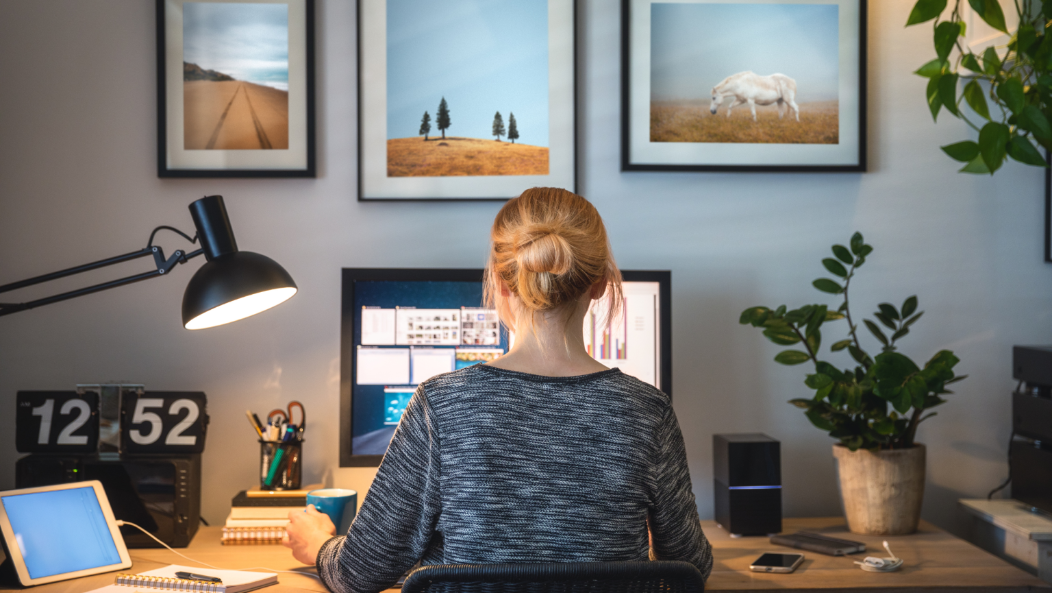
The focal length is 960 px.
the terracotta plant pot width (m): 0.2
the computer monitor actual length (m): 0.7
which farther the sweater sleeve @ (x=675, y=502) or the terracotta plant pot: terracotta plant pot
